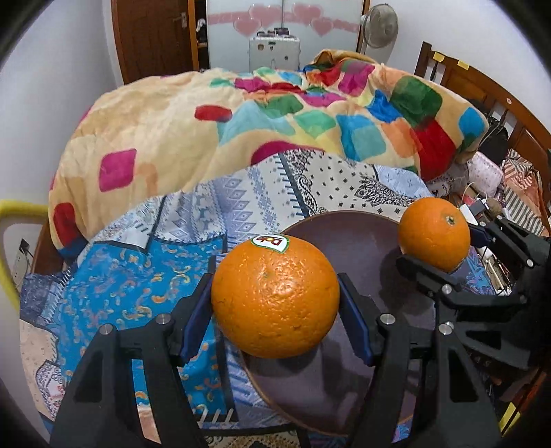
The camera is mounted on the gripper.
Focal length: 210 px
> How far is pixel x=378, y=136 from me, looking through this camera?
~41.1 cm
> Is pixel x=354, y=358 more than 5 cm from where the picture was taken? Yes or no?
yes
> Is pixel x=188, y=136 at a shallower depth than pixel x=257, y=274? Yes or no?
no
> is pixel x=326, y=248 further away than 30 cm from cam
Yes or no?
no
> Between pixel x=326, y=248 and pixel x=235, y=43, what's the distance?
~184.3 cm
